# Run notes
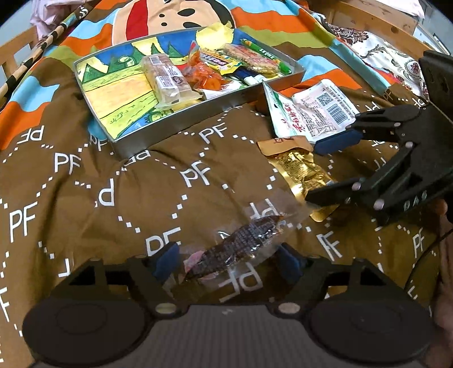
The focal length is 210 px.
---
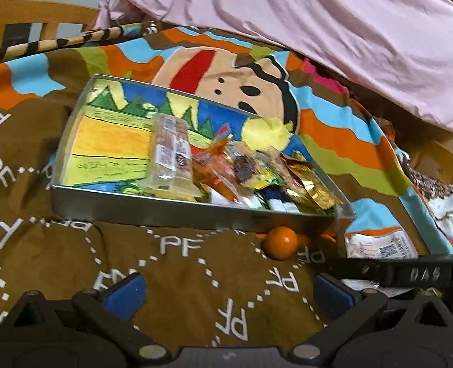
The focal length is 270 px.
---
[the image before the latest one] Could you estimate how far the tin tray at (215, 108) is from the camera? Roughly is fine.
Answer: roughly 0.24 m
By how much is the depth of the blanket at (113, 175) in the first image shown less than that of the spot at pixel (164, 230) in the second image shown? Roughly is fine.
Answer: 0.04 m
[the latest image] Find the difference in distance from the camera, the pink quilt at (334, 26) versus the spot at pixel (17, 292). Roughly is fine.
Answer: roughly 0.52 m
